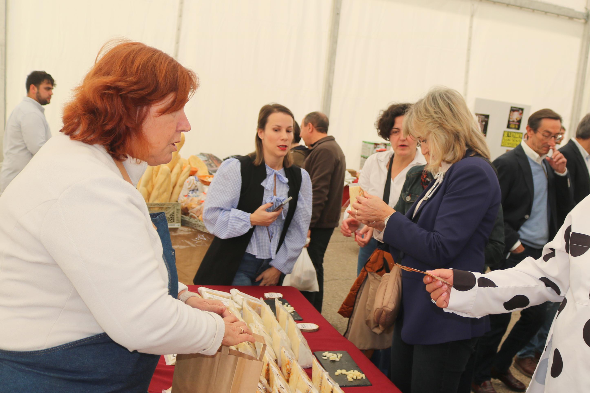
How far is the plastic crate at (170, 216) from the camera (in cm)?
404.3
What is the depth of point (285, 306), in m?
2.32
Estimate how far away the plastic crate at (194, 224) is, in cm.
416.0
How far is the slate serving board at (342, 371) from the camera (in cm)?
182.3
